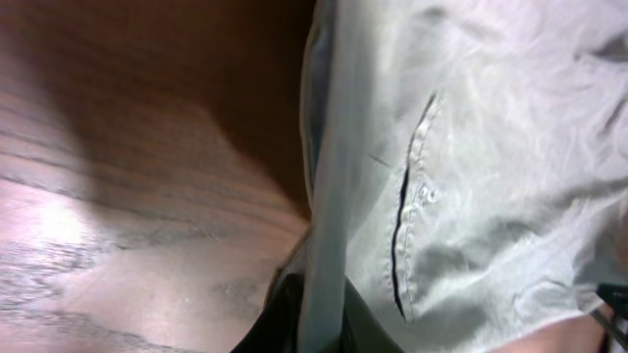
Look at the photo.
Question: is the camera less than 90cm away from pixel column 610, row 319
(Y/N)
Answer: Y

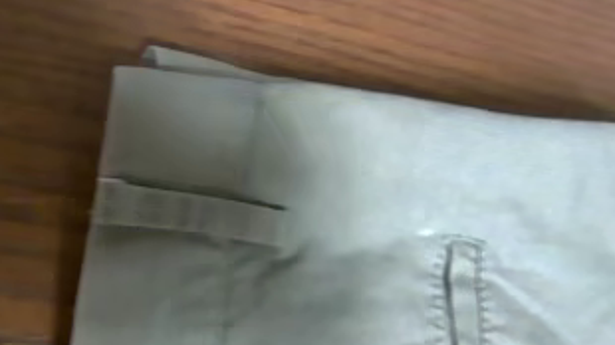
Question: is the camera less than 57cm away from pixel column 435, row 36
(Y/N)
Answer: Y

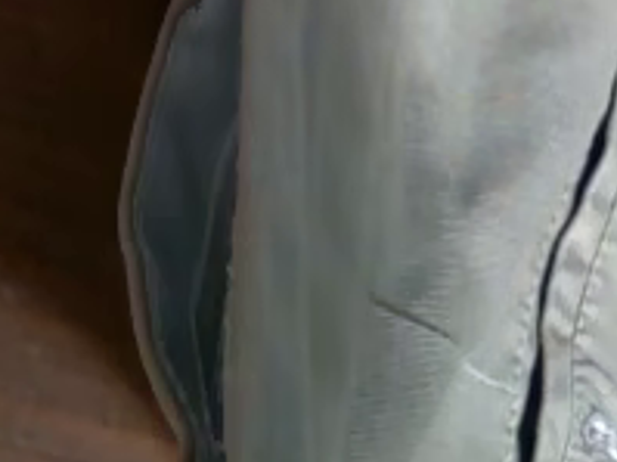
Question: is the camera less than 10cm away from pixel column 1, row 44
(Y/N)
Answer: N

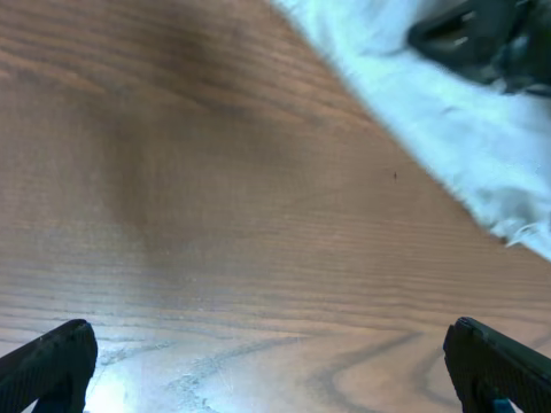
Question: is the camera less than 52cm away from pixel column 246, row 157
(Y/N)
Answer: Y

